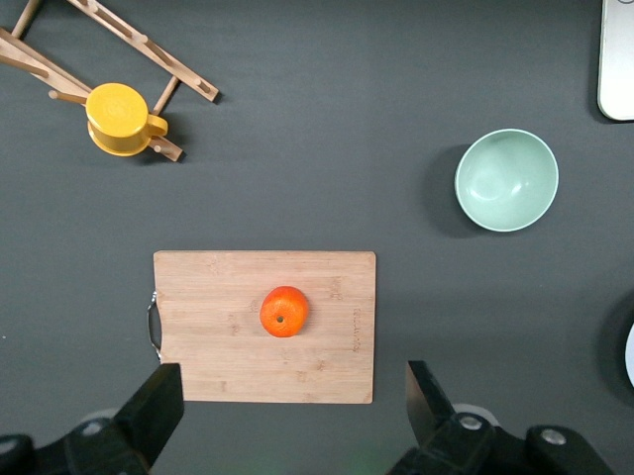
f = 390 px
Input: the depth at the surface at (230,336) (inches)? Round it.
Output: 23
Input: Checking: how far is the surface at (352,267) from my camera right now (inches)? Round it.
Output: 22
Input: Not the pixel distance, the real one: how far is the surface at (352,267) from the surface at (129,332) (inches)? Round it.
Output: 14
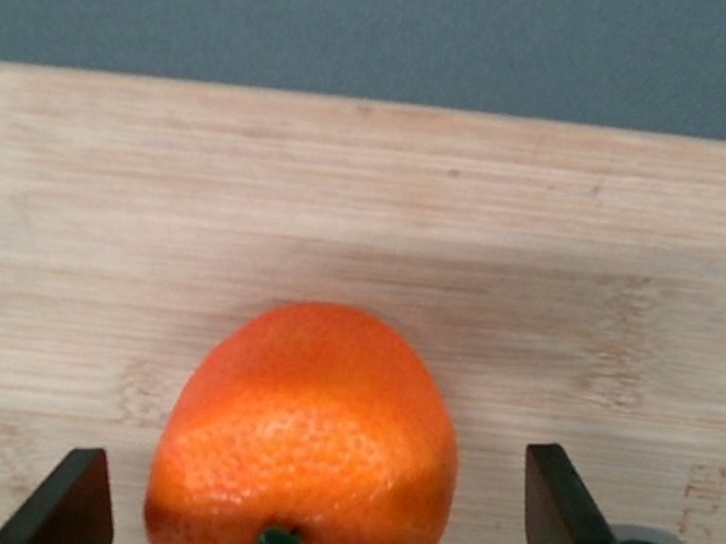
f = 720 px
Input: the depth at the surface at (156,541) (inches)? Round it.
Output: 6
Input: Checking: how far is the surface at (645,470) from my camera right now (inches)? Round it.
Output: 8
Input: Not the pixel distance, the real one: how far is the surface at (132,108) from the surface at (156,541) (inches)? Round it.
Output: 4
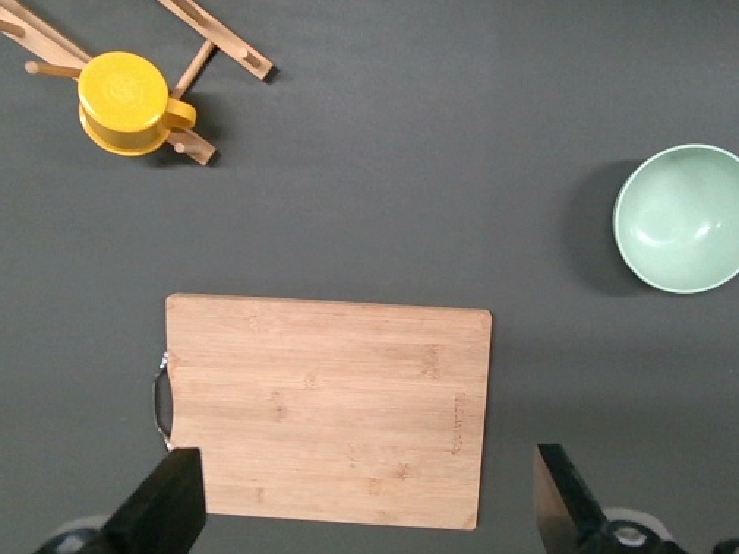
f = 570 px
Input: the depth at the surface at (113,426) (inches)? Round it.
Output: 25
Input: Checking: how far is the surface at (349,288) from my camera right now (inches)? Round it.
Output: 23
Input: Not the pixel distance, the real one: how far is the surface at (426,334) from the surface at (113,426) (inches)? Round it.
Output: 14
